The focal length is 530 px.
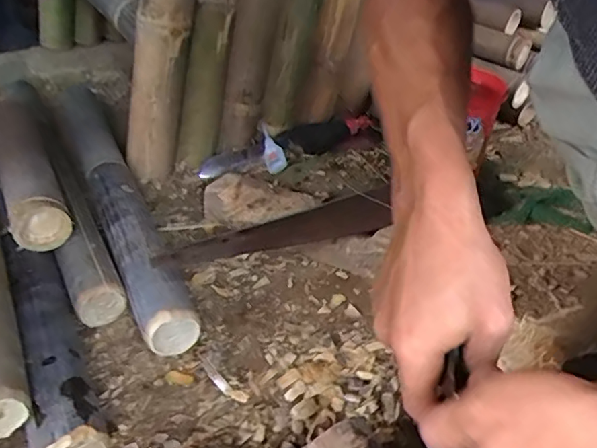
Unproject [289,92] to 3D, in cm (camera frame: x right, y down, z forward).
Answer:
(-1.5, -22.4, 89.6)

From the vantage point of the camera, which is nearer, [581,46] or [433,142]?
[581,46]

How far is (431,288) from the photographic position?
285mm

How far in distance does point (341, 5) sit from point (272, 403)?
25.66 inches

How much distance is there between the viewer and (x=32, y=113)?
828 mm

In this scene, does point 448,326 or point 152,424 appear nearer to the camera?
point 448,326

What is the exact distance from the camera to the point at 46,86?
1.110 meters

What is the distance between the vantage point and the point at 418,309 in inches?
11.24

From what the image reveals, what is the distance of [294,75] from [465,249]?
660 mm

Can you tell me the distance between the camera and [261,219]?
27.68 inches

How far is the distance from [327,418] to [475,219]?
29.0cm

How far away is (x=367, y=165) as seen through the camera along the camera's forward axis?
887mm

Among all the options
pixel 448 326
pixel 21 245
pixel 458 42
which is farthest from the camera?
pixel 21 245

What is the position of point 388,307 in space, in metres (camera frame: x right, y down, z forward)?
(0.052, 0.048, 0.306)

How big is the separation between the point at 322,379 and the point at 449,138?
0.313 m

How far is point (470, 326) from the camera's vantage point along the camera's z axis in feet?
0.938

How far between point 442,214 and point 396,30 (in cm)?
13.9

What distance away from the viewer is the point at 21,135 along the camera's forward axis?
703mm

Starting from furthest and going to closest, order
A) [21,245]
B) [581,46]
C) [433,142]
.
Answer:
[21,245]
[433,142]
[581,46]

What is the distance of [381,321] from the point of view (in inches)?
12.08

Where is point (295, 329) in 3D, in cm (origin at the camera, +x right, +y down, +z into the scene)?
(-0.3, 11.9, 59.7)

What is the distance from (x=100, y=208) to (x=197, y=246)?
161mm

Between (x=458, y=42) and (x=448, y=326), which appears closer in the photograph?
(x=448, y=326)
